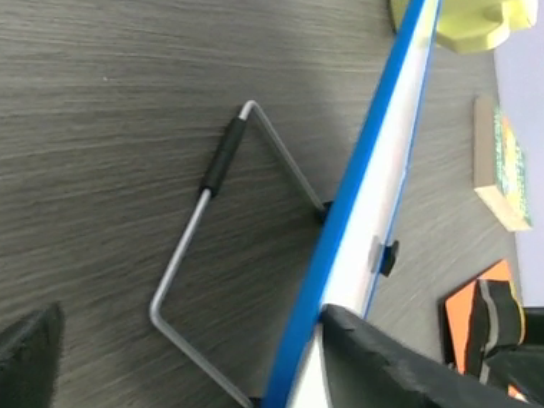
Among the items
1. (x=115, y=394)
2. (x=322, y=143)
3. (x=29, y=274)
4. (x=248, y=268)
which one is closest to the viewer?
(x=29, y=274)

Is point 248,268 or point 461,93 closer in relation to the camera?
point 248,268

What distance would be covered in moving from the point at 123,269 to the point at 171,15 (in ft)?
0.450

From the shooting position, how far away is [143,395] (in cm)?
24.7

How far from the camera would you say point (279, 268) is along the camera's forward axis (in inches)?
13.94

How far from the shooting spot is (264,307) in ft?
1.100

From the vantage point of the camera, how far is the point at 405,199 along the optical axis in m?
0.549

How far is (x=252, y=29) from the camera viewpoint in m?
0.359

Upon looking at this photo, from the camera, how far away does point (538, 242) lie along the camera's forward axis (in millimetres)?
967

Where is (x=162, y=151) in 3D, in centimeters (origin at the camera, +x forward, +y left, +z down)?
(27.6, 5.4, -2.6)

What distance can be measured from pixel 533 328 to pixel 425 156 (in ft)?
1.059

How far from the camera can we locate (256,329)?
12.83 inches

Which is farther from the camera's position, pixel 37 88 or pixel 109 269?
pixel 109 269

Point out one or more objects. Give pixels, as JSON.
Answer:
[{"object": "wire stand", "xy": [221, 159]}]

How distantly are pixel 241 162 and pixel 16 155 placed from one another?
0.148 meters

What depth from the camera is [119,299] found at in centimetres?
24.2

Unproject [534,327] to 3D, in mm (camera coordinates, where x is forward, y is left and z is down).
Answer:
(315, -141, 67)

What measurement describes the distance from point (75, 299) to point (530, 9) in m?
0.458
